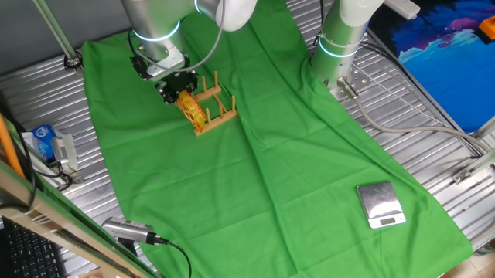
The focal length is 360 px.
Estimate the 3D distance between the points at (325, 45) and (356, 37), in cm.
9.5
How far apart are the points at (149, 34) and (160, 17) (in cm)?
5.1
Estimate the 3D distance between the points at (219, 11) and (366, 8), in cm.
44.6
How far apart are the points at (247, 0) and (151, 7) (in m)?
0.179
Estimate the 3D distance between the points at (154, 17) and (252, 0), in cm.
19.1
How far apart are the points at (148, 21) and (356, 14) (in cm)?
54.4
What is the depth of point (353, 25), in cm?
96.9
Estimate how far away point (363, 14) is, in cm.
93.4
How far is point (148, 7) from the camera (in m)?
0.656
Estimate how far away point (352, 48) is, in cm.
106.0
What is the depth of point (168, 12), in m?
0.693
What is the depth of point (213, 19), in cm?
69.4
